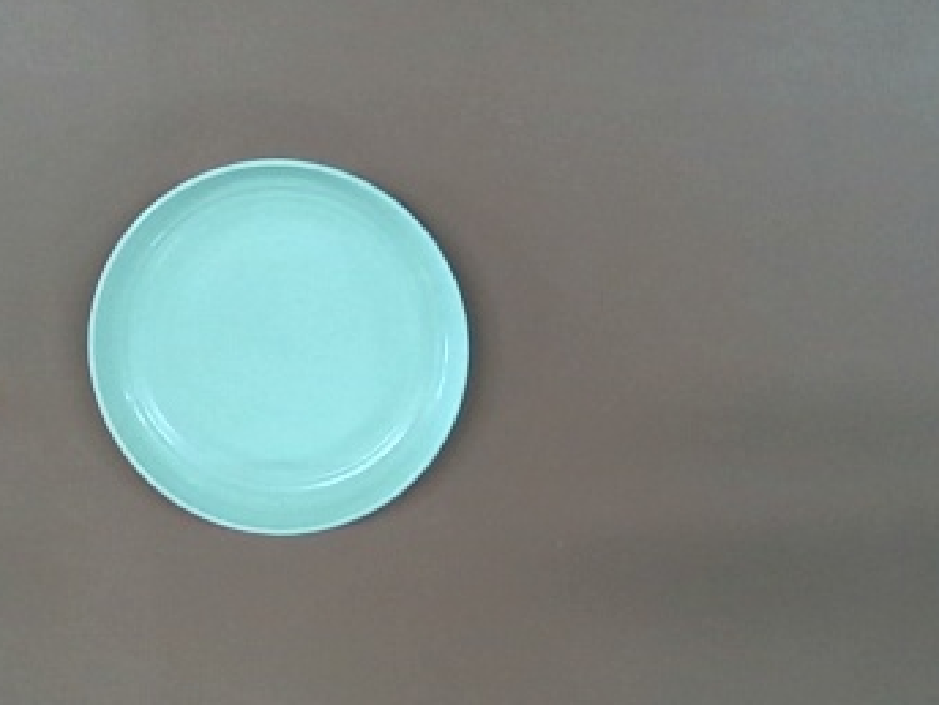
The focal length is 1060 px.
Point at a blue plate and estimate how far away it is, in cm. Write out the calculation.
Location: (279, 329)
Edge pixels: (145, 212), (411, 479)
Apparent size = √((411 − 145)² + (479 − 212)²) = 377 px
True size ≈ 19.8 cm
Distance = focal length × true size / apparent size = 1060 × 19.8 / 377 = 55.7 cm
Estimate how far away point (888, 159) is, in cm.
54.1
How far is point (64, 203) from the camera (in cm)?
56.5
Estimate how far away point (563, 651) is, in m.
0.605
